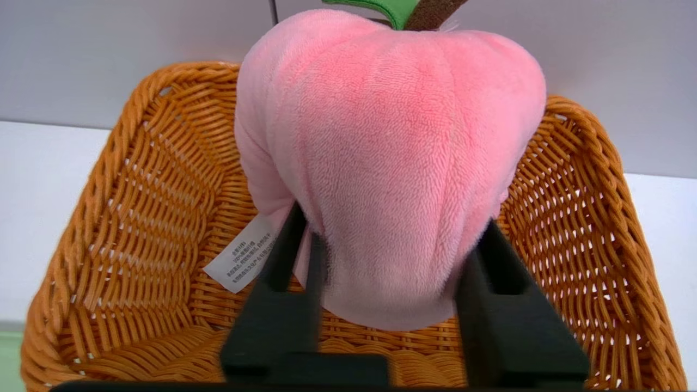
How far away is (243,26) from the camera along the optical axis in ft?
0.700

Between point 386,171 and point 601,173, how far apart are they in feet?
0.625

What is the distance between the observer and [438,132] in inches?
2.91

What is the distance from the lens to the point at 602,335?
0.184m

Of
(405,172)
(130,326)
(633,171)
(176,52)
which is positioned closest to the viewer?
(405,172)

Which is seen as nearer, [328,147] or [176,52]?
[328,147]

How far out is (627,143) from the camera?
283 millimetres

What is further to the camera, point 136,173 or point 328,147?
point 136,173

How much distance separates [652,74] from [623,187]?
8.5 centimetres

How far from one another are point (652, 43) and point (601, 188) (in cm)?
9.0

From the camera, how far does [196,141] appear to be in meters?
0.253

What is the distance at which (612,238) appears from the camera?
192 mm

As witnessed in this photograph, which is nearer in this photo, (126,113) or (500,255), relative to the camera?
(500,255)

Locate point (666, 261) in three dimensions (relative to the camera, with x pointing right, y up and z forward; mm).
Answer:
(252, -51, 280)

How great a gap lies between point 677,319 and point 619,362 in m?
0.142

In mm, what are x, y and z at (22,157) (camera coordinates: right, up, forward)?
(-277, 35, 295)

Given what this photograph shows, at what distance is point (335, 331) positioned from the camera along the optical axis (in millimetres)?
236

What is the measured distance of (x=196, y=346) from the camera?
0.201 meters

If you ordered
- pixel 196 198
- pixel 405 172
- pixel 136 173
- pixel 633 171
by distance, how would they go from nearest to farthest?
1. pixel 405 172
2. pixel 136 173
3. pixel 196 198
4. pixel 633 171

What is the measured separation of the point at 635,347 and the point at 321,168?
185 mm

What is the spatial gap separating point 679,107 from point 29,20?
1.417 ft

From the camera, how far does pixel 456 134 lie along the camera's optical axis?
0.074 meters

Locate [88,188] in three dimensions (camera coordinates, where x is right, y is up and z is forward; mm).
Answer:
(-139, 5, 185)
